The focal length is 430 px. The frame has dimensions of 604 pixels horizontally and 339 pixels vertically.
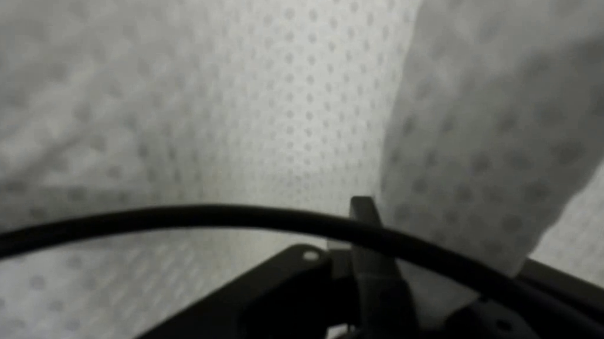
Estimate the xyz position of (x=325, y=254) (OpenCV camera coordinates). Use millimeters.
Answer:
(6, 24, 121)

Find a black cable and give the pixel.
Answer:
[238, 216]

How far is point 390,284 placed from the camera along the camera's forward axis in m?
0.100

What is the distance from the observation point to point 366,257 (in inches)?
4.69

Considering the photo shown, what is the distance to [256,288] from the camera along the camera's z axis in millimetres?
102

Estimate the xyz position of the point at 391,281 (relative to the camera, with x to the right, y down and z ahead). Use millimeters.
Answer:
(21, 27, 101)

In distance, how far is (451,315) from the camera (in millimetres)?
96

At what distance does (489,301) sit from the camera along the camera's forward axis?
0.095 meters

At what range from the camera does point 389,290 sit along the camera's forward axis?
0.097m

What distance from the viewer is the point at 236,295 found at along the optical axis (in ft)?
0.326

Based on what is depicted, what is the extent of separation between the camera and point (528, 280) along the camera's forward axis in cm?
11.0
